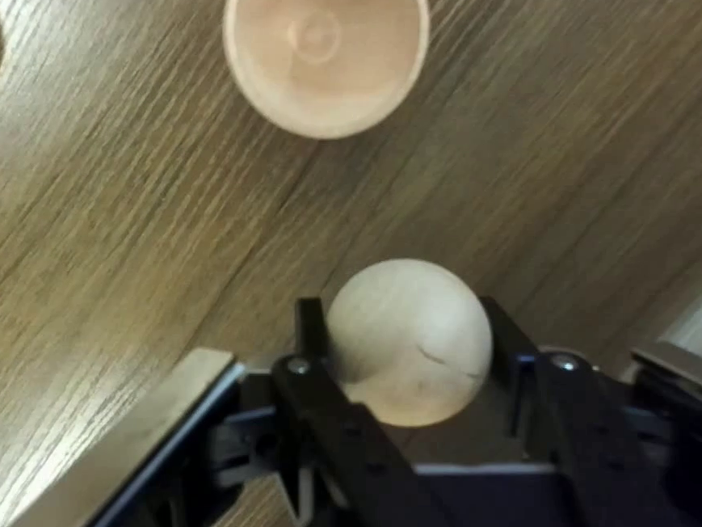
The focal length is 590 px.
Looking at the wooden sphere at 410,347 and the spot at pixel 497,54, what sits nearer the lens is the wooden sphere at 410,347.
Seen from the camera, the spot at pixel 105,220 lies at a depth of 19.7 cm.
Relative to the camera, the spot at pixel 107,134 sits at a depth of 18.7 cm.
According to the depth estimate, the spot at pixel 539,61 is 20.3 cm from the camera.
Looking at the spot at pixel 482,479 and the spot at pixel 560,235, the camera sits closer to the spot at pixel 482,479.
